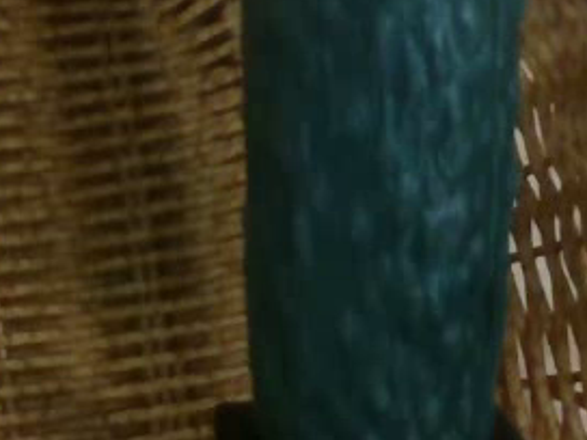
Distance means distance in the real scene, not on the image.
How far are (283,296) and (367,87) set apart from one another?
2.6 centimetres

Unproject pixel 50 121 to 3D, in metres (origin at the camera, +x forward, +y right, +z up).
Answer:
(0.265, -0.050, 0.020)

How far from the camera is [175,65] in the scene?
0.874ft

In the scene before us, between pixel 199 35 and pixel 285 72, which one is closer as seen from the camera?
pixel 285 72

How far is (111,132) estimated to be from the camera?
265 mm

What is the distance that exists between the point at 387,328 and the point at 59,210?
0.129 meters

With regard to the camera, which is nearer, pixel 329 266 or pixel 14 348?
pixel 329 266

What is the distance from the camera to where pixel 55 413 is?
0.841 ft

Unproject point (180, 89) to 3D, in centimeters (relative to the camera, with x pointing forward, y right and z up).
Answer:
(26.6, -2.3, 2.7)

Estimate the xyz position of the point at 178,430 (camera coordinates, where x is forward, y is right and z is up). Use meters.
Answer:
(0.256, -0.023, -0.042)

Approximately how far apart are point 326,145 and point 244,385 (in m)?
0.121

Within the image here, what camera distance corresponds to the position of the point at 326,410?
0.496ft

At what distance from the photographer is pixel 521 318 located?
240mm

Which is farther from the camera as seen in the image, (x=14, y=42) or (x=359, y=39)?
(x=14, y=42)

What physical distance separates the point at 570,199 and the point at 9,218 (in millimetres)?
109

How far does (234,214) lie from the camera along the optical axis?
262mm

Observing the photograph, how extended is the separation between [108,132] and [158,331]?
42mm

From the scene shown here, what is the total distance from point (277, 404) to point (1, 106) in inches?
5.20

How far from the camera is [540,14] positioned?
223 mm

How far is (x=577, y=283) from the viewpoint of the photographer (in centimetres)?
22.9

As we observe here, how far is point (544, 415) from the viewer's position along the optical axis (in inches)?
9.39
